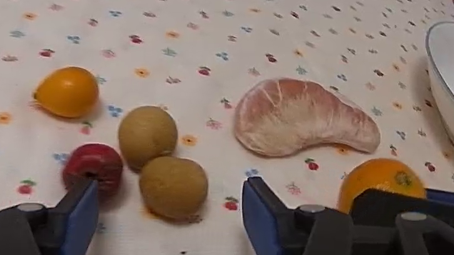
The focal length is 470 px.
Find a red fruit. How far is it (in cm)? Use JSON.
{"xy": [93, 160], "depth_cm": 17.2}
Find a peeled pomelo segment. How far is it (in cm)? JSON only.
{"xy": [281, 117], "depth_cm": 22.8}
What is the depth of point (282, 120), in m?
0.228
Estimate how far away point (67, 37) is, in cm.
25.9
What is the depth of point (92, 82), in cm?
21.0
